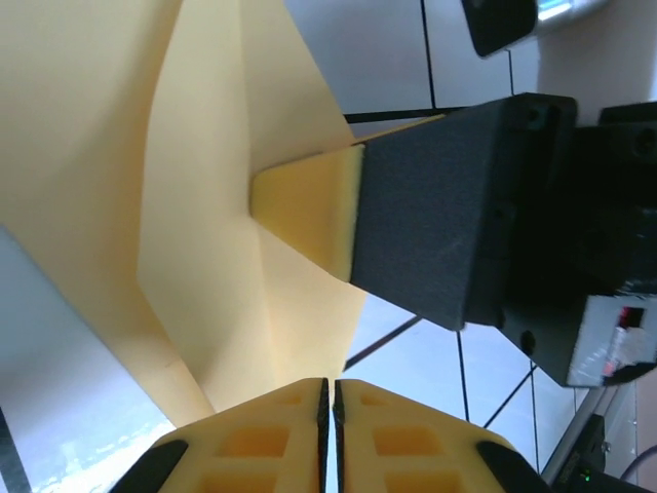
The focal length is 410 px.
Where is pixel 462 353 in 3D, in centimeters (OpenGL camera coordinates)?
(8.1, -6.2, -24.0)

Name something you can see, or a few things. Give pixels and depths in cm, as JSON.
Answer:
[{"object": "paper", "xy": [205, 226], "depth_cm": 12.6}]

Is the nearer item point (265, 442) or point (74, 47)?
point (265, 442)

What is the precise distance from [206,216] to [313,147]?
51 millimetres

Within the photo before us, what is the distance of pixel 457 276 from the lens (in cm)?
10.4

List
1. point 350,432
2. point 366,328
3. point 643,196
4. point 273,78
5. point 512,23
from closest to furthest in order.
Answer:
point 350,432 < point 643,196 < point 512,23 < point 273,78 < point 366,328

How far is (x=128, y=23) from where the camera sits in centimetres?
10.9

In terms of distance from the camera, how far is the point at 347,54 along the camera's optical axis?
0.17m

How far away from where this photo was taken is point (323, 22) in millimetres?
156

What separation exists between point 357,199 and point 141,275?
0.06 m

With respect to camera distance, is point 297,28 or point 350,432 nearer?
point 350,432

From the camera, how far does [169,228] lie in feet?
0.39

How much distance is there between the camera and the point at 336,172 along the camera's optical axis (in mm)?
102

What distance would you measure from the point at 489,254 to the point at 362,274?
3.3 cm

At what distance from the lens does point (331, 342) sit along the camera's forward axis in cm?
16.5

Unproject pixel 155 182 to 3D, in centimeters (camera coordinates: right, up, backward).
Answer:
(-4.9, 1.9, -11.6)

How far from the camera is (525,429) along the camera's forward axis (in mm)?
313

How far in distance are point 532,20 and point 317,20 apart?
0.08 meters
